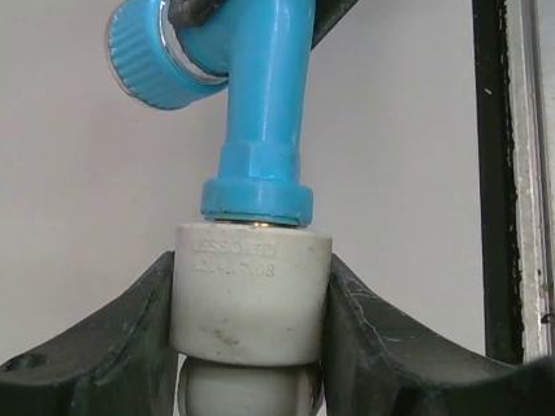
Query: Camera-to-white-grey cylindrical pipe fitting located at (251, 282) range?
A) 18.3 centimetres B) 3.8 centimetres C) 10.8 centimetres D) 6.4 centimetres
Result: C)
Query: How far is the spot at (219, 297) from me, looking through this camera?
A) 10.9 centimetres B) 22.7 centimetres
Result: A)
Query: Say the depth of the spot at (436, 243).
A) 23.7 centimetres B) 16.1 centimetres C) 51.4 centimetres D) 34.9 centimetres
Result: D)
